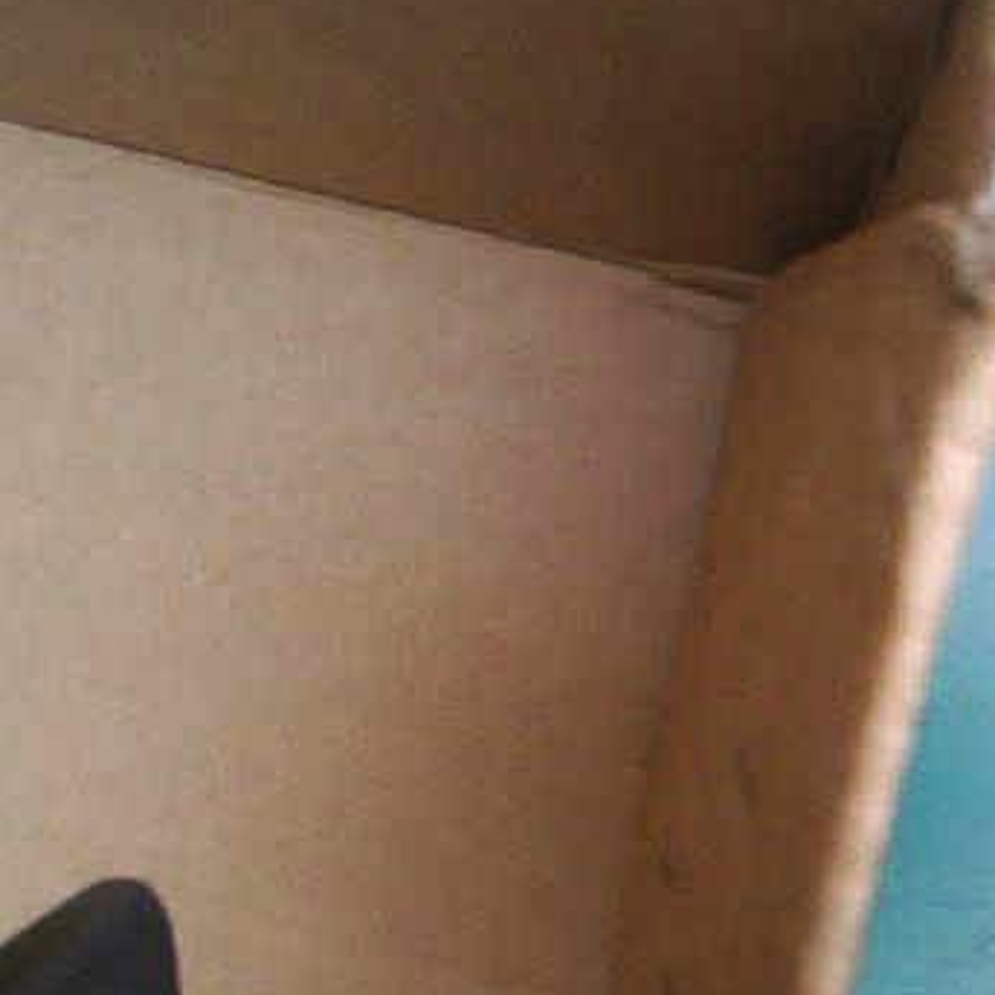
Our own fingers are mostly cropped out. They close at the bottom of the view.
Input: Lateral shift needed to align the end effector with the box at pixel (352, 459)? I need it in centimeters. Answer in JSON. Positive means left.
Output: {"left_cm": 3.8}
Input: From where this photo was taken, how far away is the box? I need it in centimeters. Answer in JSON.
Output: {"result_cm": 18.0}
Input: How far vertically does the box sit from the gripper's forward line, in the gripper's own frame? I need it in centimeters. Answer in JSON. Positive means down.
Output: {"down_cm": -2.8}
